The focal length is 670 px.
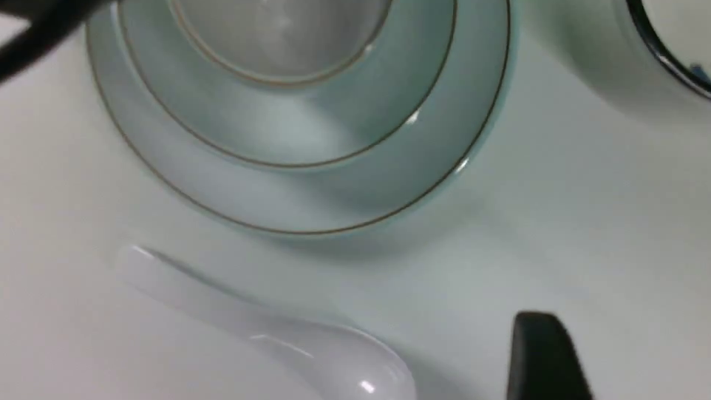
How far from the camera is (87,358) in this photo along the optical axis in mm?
310

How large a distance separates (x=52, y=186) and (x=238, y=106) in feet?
0.320

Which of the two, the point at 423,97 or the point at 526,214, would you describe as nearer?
the point at 423,97

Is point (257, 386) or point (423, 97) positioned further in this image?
point (257, 386)

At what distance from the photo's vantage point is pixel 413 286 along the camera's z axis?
0.307 metres

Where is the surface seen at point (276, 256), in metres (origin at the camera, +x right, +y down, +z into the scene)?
(-0.036, 0.025, 0.307)

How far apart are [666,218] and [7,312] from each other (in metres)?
0.300

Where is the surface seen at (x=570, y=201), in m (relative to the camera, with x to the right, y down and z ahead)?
(0.099, 0.001, 0.304)

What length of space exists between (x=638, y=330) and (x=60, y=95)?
0.282 meters

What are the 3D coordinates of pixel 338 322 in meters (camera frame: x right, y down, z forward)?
(-0.008, 0.056, 0.308)

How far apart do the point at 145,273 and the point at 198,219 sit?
33mm

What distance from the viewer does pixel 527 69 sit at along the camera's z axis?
0.991 ft

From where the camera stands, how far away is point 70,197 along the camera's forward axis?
308 mm

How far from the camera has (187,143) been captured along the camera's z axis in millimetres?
294

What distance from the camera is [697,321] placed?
30.4 cm

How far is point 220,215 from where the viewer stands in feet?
0.952

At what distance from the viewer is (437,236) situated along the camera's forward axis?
305 mm

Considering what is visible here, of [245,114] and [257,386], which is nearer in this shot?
[245,114]

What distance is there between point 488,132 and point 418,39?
51 mm

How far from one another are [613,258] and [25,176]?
0.875ft

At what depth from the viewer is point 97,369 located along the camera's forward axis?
0.310m
